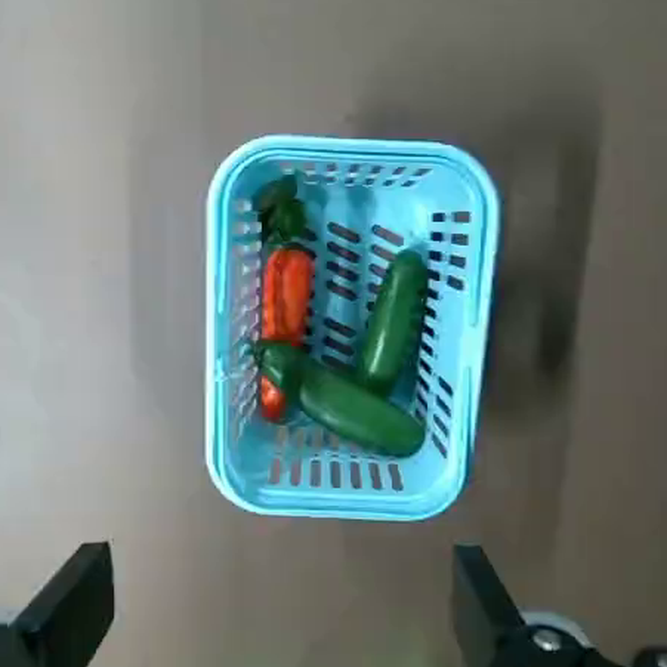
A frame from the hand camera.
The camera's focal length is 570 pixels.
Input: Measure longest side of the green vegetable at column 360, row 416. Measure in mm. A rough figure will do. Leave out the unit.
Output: 164
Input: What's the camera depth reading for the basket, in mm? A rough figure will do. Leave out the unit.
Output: 534
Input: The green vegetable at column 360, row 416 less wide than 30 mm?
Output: no
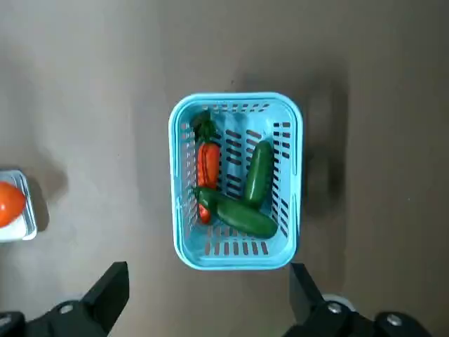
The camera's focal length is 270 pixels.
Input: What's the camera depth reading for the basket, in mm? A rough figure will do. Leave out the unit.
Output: 549
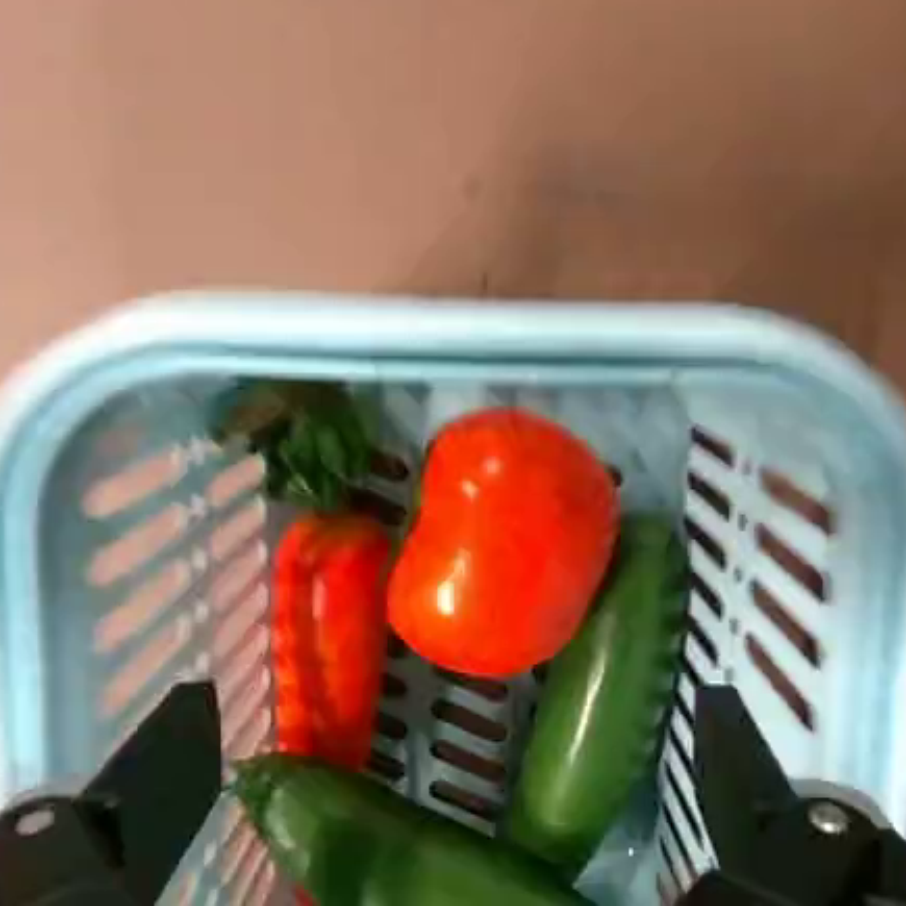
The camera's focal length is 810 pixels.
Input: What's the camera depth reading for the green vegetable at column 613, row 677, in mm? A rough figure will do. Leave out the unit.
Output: 282
